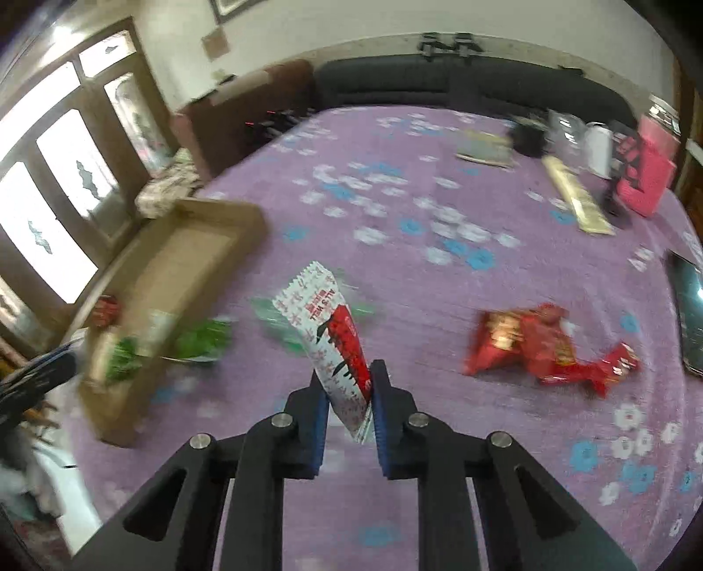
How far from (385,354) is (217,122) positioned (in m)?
1.39

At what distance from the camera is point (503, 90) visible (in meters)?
0.80

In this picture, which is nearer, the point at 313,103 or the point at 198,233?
the point at 198,233

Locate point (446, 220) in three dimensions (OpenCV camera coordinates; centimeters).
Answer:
(9.7, -7.8, 25.3)

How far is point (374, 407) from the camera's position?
0.315 feet

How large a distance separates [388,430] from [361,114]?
0.64 m

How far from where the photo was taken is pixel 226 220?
12.59 inches

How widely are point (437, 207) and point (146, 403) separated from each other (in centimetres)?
35.4

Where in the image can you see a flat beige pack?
[576,198]

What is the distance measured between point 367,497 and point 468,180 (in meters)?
0.34

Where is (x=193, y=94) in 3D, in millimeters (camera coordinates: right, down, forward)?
(-1614, -2094, 1824)

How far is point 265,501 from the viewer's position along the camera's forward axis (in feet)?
0.15

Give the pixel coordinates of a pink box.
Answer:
(646, 176)

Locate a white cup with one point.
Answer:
(598, 145)

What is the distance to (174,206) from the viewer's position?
34.2 cm

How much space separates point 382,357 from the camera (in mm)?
187

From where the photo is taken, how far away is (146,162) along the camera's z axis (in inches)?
82.36

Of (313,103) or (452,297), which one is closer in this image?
(452,297)

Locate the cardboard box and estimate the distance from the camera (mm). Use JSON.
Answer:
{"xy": [220, 209], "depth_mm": 309}

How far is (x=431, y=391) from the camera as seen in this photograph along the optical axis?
0.17 m

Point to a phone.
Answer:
(690, 316)

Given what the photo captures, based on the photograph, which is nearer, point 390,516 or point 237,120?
point 390,516
